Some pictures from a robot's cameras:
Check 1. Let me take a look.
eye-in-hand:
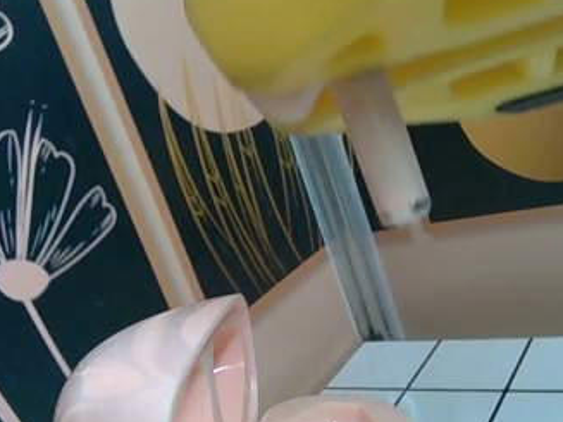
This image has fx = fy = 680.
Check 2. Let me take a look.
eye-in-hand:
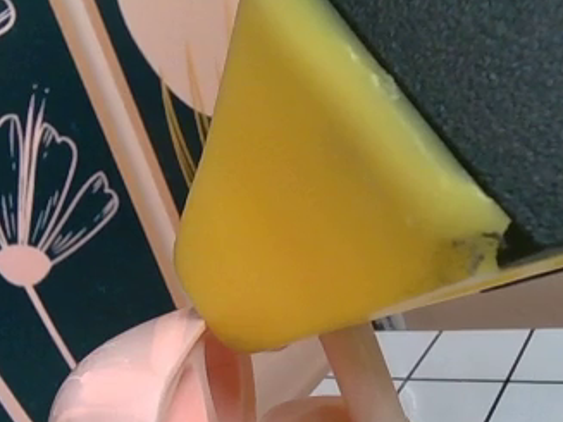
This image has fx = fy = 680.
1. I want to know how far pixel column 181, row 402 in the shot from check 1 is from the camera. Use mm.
It's about 64 mm away.
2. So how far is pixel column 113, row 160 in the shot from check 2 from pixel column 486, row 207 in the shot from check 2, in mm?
approx 546 mm
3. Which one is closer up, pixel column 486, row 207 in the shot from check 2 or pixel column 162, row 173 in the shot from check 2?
The closer one is pixel column 486, row 207 in the shot from check 2.
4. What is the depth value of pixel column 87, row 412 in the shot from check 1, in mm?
About 61 mm from the camera.
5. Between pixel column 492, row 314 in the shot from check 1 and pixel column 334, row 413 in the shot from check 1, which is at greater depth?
Pixel column 492, row 314 in the shot from check 1 is farther.
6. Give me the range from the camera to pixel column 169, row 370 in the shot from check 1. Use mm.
I'd estimate 64 mm.
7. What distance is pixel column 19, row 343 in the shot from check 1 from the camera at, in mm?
About 489 mm.
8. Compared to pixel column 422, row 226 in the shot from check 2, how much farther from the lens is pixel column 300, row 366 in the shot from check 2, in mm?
Looks like 668 mm.
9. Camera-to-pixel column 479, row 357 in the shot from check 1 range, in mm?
Close to 656 mm.
